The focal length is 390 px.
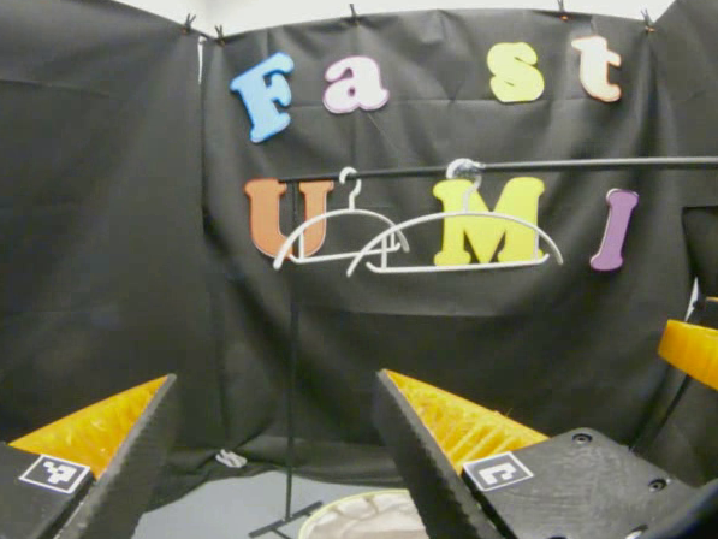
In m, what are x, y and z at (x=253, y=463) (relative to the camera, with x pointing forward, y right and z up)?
(1.338, -0.371, -0.903)

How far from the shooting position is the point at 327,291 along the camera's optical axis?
1.17 metres

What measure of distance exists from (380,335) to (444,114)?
753 mm

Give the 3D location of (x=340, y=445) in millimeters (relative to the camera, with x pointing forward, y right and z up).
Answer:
(1292, -35, -737)

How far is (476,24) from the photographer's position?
93.6 centimetres

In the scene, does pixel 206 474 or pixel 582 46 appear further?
pixel 206 474

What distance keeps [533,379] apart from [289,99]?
1265mm

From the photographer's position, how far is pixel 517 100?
0.97m

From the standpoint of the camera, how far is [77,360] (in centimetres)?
74.2

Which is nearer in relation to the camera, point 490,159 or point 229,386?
point 490,159

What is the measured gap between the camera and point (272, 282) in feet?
3.98

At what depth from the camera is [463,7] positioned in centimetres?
93.1

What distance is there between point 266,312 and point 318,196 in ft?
1.50

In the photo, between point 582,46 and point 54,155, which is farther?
point 582,46

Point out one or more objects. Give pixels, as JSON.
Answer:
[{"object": "rail", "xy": [523, 165]}]

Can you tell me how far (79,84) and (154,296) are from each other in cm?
69.1

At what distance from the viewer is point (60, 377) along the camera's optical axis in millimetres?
693

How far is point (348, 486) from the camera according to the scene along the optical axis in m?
1.28
